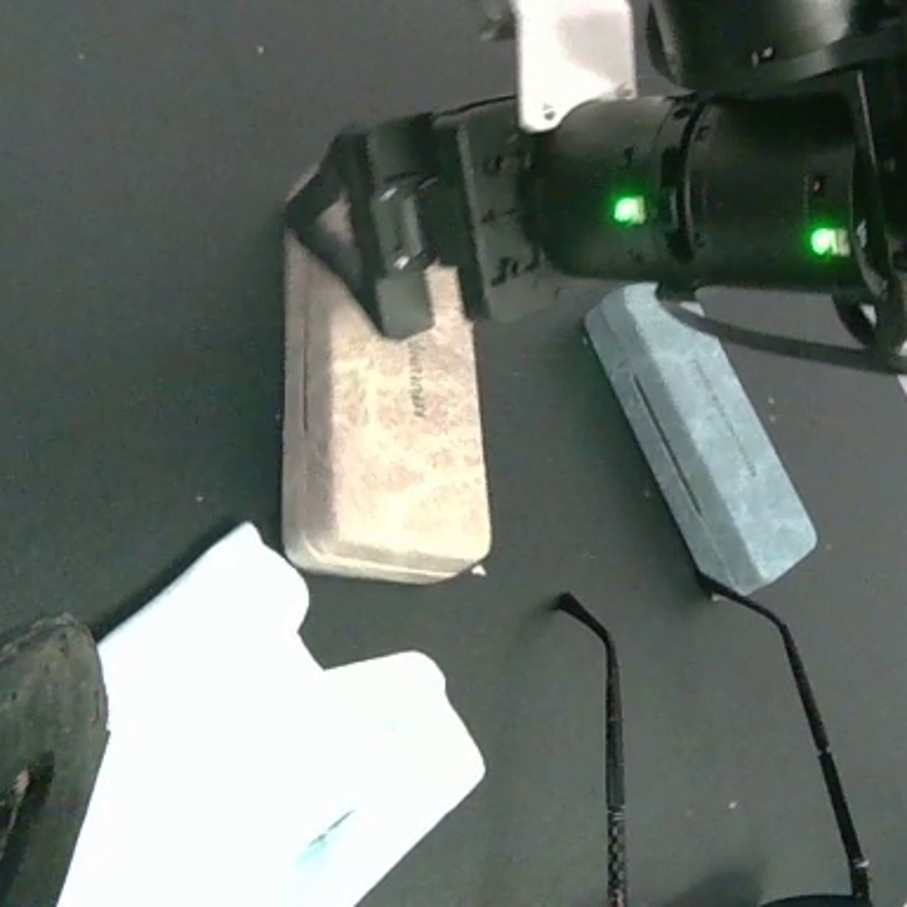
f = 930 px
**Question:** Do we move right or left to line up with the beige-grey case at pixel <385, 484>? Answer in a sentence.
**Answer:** Pretty sure it's left.

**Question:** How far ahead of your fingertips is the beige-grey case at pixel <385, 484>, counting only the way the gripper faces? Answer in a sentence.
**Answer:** That'd be 18.3 centimeters.

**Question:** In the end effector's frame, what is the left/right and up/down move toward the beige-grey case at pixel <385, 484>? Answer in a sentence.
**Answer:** Go 5.2 centimeters left and 10.1 centimeters down.

